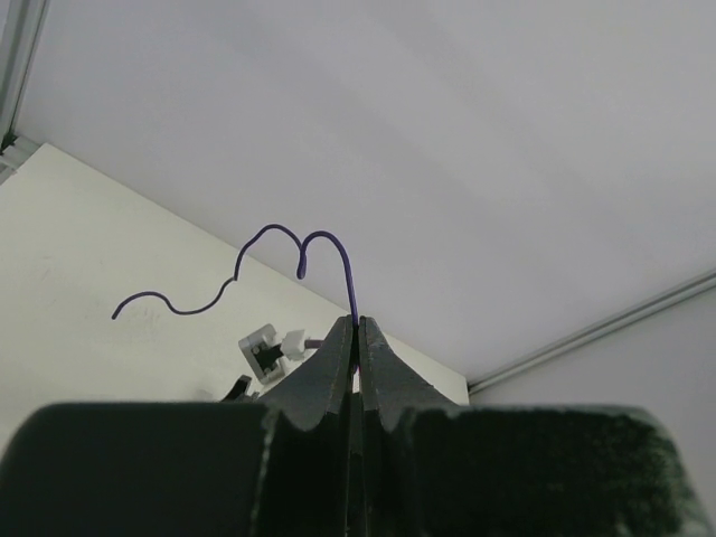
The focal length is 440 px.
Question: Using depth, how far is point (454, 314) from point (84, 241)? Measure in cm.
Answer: Straight line: 76.0 centimeters.

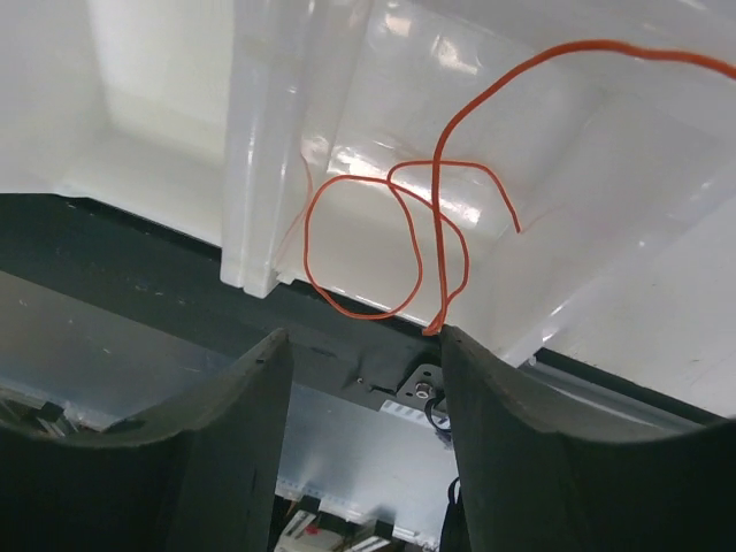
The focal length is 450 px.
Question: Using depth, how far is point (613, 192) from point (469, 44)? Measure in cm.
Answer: Straight line: 7.7 centimeters.

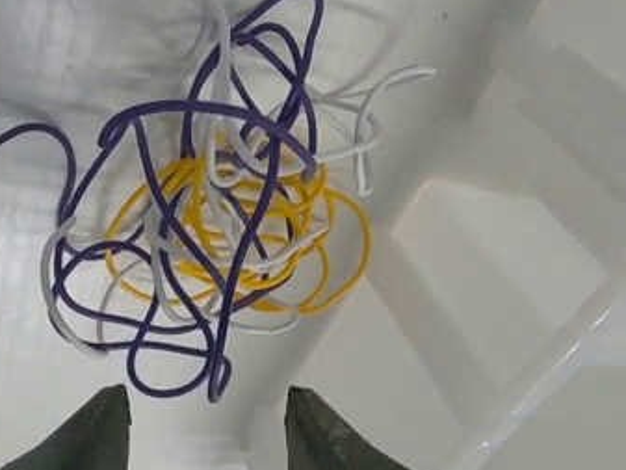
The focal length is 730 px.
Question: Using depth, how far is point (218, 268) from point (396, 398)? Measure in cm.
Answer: Straight line: 6.9 centimeters.

